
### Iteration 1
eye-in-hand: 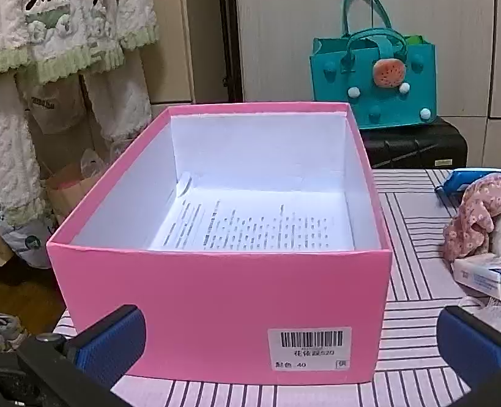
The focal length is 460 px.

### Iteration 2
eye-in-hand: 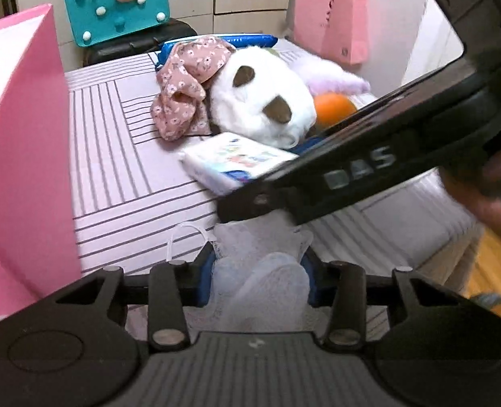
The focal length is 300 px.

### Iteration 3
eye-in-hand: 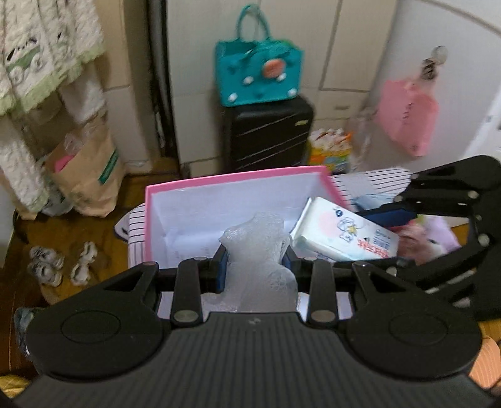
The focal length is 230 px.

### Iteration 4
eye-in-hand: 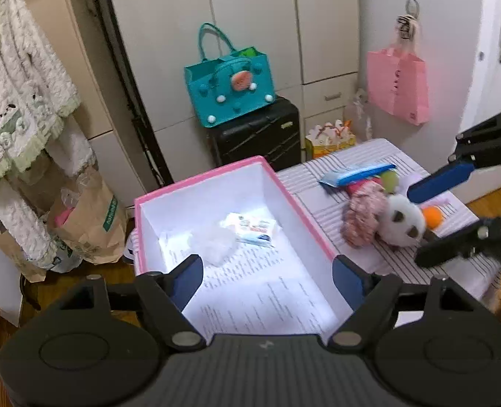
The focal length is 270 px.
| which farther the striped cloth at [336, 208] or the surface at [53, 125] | the surface at [53, 125] |
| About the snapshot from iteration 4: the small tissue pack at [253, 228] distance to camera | 43cm |
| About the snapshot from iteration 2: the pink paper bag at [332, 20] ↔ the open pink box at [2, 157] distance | 100cm |
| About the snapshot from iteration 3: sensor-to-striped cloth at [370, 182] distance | 43cm |
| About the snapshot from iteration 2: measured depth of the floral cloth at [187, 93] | 19cm |
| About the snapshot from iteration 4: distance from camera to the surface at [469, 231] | 12cm |
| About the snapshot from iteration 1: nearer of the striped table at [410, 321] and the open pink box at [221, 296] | the open pink box |
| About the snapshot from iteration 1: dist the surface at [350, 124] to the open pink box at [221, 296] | 26cm |
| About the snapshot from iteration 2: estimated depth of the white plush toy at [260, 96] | 20cm |
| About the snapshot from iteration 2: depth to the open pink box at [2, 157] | 8cm |
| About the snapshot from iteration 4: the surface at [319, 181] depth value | 51cm |
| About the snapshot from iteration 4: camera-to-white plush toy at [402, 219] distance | 35cm |
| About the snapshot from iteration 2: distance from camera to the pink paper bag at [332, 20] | 81cm |
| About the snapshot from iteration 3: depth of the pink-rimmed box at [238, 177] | 25cm |
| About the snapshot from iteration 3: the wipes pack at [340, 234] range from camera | 15cm |
